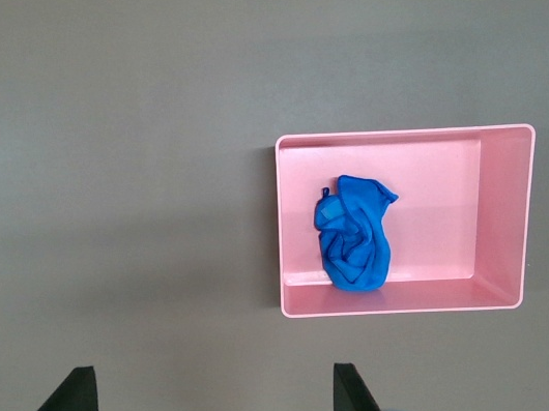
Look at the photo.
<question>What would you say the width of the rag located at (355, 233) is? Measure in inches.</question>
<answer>3.9in</answer>
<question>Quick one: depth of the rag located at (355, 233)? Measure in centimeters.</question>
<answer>58.9cm</answer>
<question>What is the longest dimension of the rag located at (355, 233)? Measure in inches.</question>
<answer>6.6in</answer>
